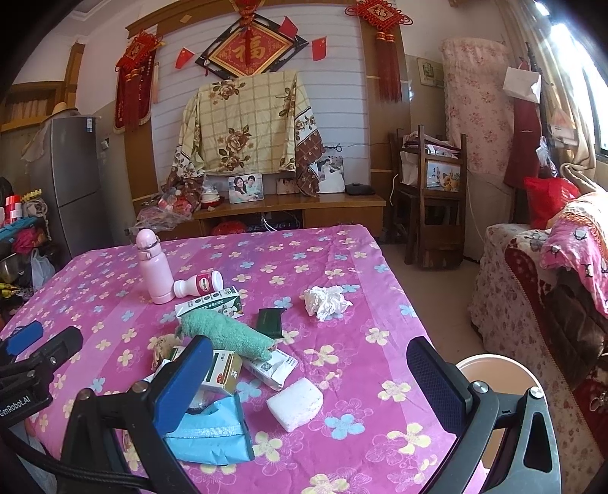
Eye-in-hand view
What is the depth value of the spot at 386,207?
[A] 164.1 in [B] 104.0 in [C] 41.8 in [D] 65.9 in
[D]
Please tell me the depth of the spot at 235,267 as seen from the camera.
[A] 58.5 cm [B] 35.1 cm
[A]
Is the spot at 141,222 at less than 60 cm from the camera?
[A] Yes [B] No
[B]
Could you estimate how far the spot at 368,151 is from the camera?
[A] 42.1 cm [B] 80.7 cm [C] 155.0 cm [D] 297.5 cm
[C]
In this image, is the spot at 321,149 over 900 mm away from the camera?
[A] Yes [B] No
[A]
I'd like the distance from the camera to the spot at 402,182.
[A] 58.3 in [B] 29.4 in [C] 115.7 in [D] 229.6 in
[A]
